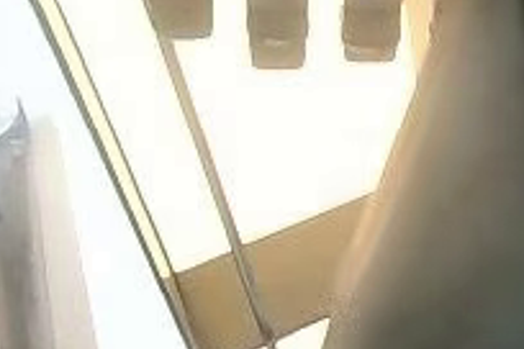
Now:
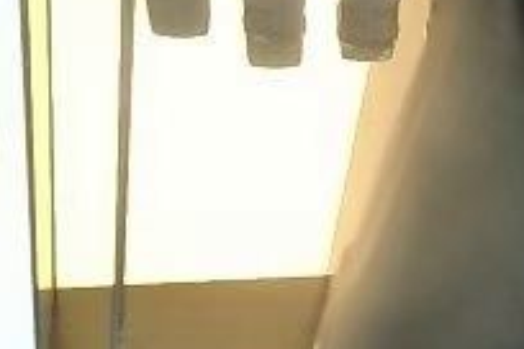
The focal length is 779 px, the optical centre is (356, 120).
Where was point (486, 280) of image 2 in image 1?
on the gripper
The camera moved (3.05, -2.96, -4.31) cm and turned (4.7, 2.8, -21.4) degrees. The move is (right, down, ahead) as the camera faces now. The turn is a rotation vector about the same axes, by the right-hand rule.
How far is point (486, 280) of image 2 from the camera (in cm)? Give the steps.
Same point in image 1: it moves with the camera, so can't triangulate
Depth by eye ~ 6.0 cm
